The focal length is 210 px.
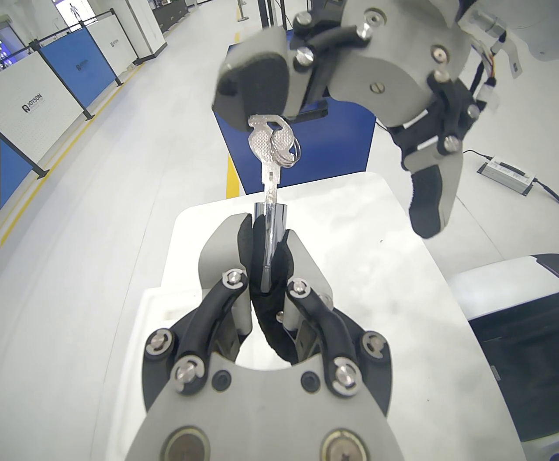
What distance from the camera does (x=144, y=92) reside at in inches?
131.85

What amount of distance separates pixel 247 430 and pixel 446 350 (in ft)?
1.374

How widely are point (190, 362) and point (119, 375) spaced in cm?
131.5

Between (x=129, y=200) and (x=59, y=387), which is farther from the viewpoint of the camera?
(x=129, y=200)

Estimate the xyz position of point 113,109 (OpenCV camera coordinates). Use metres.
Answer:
(-2.479, -2.007, 3.201)

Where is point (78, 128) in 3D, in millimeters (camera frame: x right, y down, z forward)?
(-2883, -1619, 2979)

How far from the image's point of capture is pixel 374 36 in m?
0.096

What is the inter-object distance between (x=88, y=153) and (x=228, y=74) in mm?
3389

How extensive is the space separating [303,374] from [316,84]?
143mm

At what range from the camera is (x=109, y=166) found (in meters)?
2.152

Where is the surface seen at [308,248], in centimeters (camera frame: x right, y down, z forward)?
(9.2, 3.2, 47.8)

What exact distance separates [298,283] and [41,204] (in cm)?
310.2

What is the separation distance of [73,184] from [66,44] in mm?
2638

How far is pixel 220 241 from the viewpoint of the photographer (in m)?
0.108

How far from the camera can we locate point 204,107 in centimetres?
250.2

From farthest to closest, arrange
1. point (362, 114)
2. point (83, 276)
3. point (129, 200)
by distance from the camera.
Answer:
point (129, 200)
point (83, 276)
point (362, 114)

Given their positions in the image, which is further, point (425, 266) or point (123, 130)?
point (123, 130)

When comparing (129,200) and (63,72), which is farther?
(63,72)

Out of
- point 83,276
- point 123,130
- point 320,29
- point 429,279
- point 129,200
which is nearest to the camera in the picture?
point 320,29

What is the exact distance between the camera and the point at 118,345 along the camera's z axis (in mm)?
1054

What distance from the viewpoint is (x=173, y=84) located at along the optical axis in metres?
3.237

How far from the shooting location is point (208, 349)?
0.230 feet

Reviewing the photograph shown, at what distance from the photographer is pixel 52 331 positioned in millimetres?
1176
